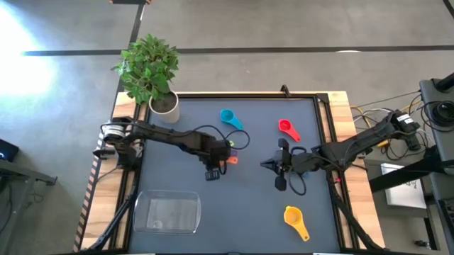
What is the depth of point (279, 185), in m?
0.750
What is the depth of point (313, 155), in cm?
68.2
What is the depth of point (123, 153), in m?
0.837
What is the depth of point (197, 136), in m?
0.774
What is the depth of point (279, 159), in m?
0.743
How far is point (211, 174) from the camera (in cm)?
88.5
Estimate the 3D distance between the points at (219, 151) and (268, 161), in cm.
18.6
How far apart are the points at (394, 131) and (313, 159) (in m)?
0.259
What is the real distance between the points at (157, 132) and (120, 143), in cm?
11.3
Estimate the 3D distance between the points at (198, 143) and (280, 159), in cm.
27.6
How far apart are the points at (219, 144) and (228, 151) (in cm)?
4.2
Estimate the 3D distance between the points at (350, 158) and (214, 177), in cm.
53.2
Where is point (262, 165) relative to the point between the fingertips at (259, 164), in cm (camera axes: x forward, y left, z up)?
-1.6, -0.8, 0.0
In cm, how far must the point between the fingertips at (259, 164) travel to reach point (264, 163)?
2.0
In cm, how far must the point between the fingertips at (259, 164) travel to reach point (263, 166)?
2.2
